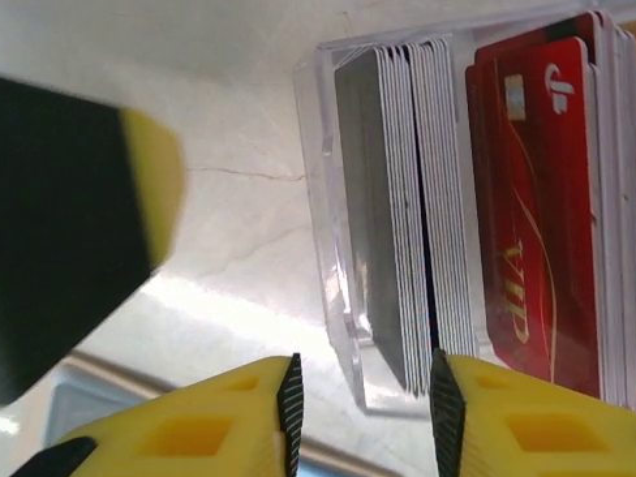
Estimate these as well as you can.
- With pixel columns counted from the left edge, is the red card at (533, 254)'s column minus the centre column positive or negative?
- Positive.
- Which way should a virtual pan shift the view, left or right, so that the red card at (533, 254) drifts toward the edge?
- Left.
